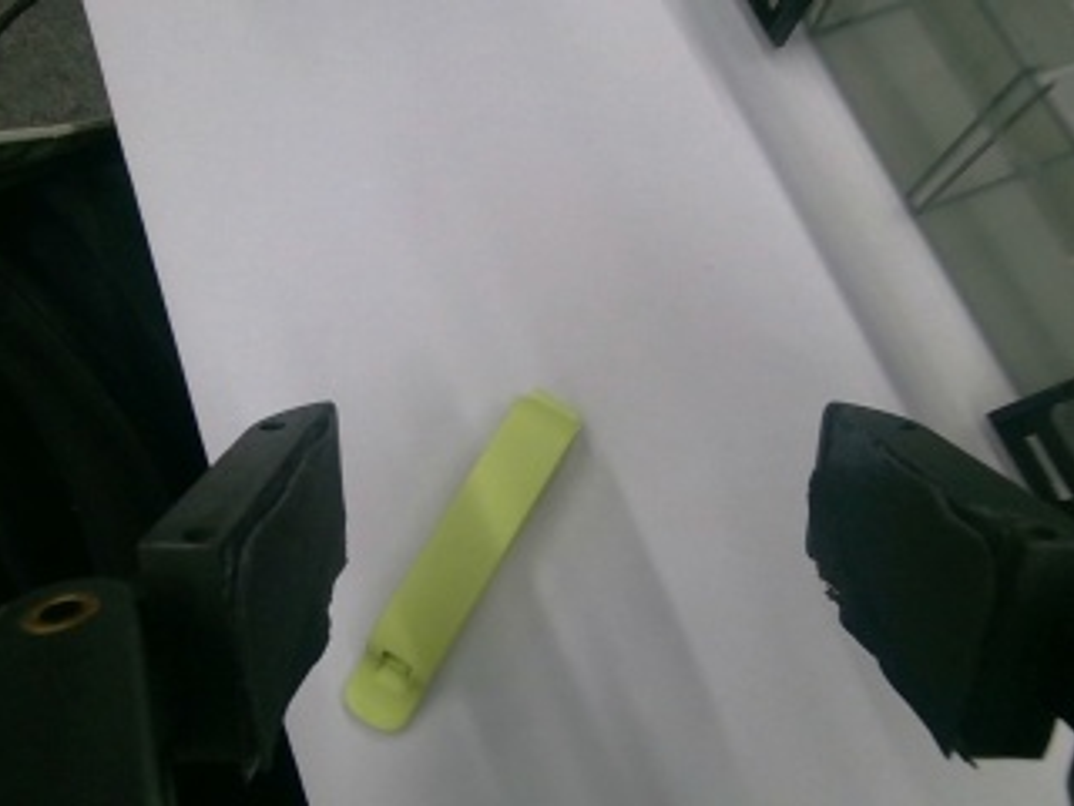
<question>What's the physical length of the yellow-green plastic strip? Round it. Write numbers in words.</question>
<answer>seven centimetres</answer>
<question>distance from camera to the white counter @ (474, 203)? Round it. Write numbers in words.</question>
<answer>sixteen centimetres</answer>
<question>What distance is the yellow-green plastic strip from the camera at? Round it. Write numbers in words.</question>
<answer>thirteen centimetres</answer>
